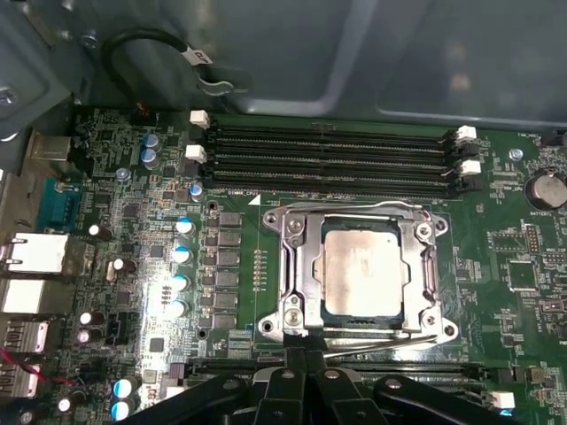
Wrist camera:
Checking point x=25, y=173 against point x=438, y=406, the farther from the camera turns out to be point x=25, y=173.
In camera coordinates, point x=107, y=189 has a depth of 0.191 m.
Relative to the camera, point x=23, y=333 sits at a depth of 0.155 m.
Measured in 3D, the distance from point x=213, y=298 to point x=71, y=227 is 0.084 m.
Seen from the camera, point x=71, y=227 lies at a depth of 0.182 m.
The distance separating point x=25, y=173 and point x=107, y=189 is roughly 0.038 m.
